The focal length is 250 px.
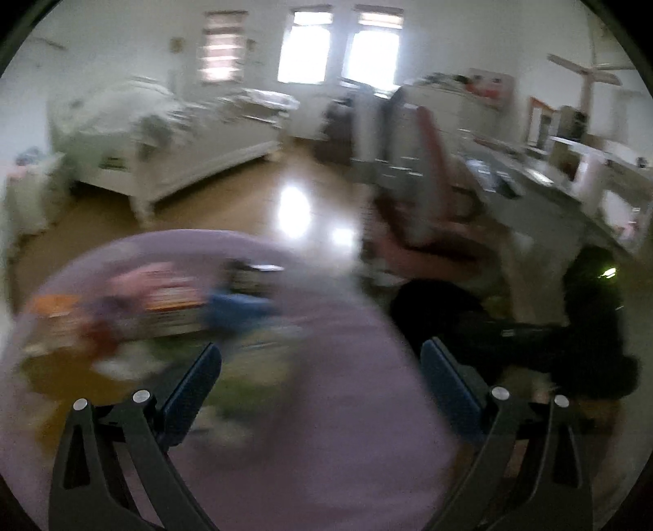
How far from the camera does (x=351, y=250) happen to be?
1.37 meters

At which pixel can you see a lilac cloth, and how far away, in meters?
(327,429), 0.171 meters

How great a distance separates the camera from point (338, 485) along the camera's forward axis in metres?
0.14

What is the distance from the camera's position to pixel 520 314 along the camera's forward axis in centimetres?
80.8

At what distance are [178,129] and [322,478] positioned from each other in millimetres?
1706

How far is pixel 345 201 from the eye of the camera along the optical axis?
187.1 centimetres

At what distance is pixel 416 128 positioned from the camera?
0.48 meters

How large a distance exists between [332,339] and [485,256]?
541 millimetres

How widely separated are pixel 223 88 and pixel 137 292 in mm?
4266

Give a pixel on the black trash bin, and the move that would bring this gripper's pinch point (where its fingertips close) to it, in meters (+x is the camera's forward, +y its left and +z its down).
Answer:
(433, 311), offset (0.372, -0.243, 0.047)

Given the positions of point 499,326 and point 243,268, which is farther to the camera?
point 243,268

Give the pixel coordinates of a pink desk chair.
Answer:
(433,196)

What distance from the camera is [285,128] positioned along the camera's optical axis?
239.6cm

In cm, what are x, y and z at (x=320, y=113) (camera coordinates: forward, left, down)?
(297.6, 1.1, -221.3)

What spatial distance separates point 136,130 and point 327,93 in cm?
273.2

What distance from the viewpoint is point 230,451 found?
0.15 metres

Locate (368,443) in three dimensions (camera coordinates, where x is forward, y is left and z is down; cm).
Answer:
(16.3, -3.7, 13.4)

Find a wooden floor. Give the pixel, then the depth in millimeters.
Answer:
(253,204), 1653 millimeters

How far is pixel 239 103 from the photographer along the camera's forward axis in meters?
1.56

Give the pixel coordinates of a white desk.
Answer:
(551, 180)

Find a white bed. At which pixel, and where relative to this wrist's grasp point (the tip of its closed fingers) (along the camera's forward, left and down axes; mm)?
(163,135), offset (981, 933, -854)

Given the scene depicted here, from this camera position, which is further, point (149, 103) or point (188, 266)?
point (149, 103)
